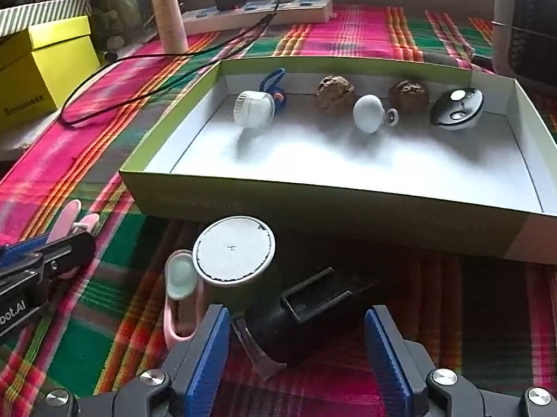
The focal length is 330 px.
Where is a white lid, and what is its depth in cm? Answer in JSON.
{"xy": [238, 245], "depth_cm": 13.1}
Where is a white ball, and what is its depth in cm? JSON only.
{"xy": [367, 111], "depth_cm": 20.1}
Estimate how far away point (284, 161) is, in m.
0.20
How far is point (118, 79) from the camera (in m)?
0.36
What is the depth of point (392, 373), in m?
0.08
